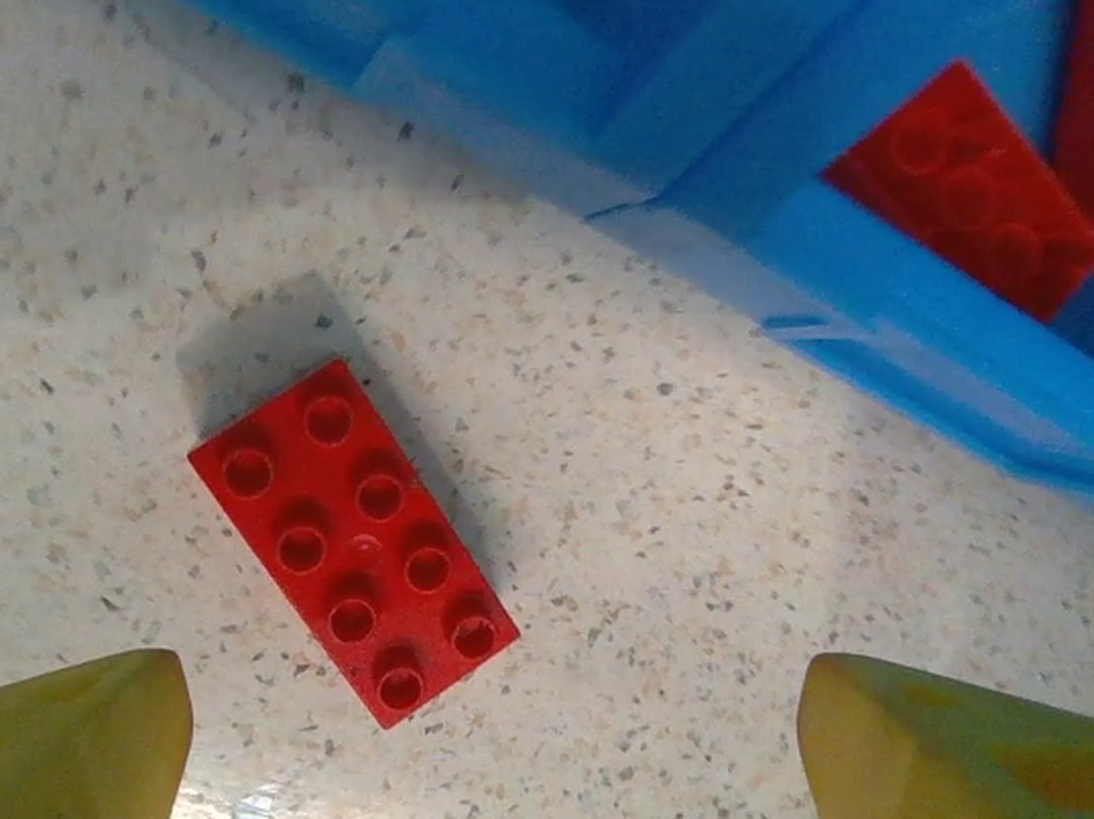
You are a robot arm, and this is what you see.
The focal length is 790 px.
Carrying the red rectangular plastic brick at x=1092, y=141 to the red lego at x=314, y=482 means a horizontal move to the left in the frame.
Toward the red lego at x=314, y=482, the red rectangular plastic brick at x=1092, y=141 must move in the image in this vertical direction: down.
